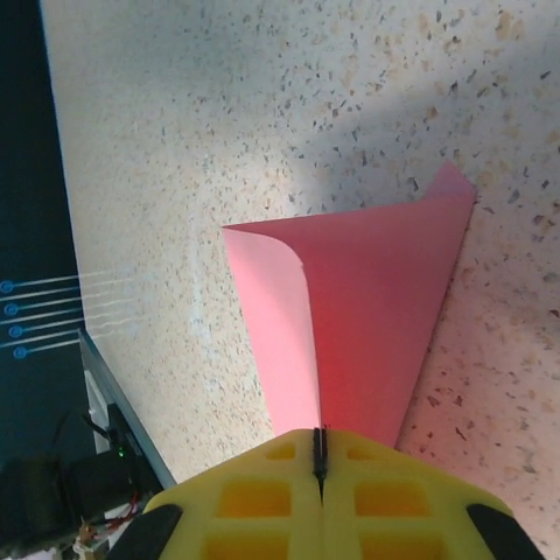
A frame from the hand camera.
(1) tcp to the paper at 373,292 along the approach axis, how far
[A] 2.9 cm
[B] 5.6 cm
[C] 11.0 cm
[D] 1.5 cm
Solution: A
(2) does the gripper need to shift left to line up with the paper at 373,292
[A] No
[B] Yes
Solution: A
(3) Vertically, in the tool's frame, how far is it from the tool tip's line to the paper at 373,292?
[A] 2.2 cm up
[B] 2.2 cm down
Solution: A
